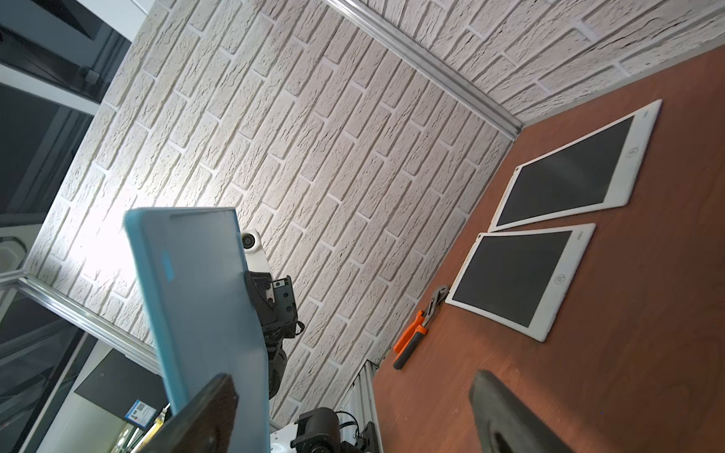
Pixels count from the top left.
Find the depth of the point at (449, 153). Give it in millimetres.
779 millimetres
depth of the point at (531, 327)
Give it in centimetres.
35.8 centimetres
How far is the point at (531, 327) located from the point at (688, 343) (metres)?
0.147 metres
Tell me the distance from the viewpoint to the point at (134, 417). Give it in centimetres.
80.1 centimetres
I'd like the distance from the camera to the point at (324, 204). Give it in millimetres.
768 millimetres
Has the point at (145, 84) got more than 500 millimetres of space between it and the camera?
Yep
